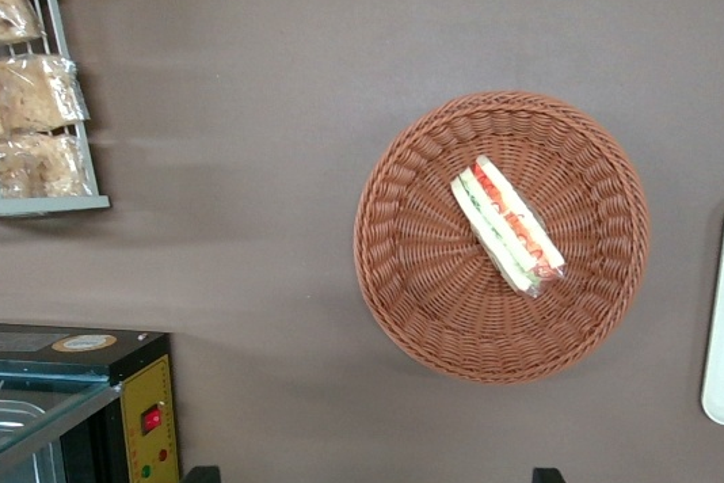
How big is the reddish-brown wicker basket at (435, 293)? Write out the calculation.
True size ≈ 29.1 cm
Opposite edges: (355, 223), (647, 250)
Size in pixels = √((647 - 355)² + (250 - 223)²) = 293 px
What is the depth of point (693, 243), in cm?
56.8
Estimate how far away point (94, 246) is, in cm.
61.2
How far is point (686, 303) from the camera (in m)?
0.58
